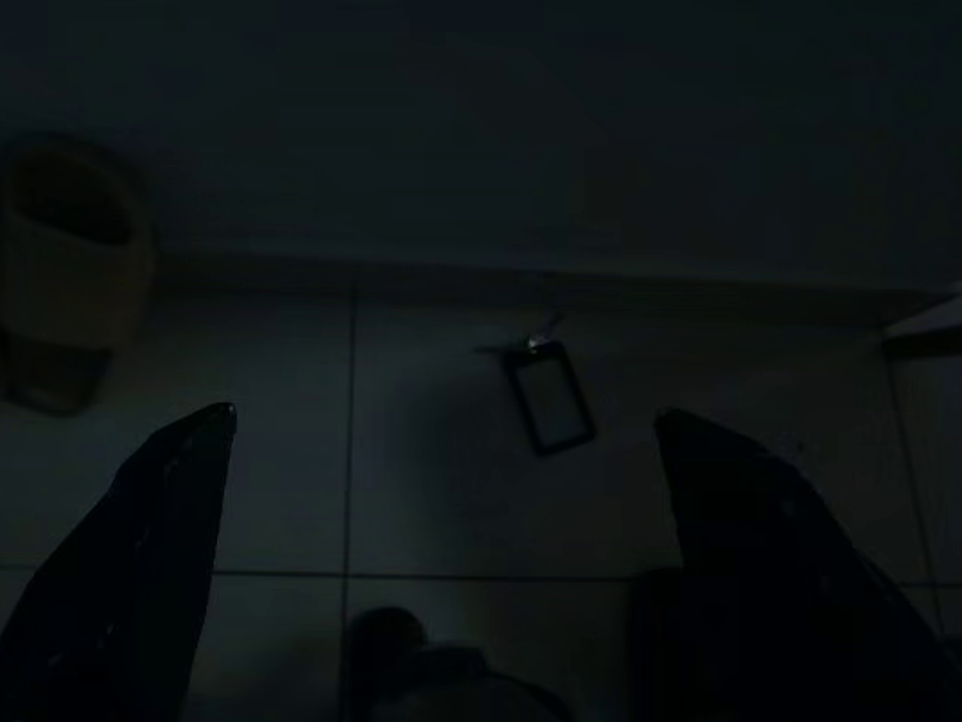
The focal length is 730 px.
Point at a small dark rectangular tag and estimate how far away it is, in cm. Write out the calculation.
Pixel: (553, 397)
Edge pixels: (528, 342), (568, 448)
Size in pixels = √((568 − 528)² + (448 − 342)²) = 113 px
Real size ≈ 11.0 cm
Depth = focal length × real size / size in pixels = 730 × 11.0 / 113 = 71.1 cm
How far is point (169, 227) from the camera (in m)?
0.587
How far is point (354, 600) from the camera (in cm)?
64.1
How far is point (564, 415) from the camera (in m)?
0.712
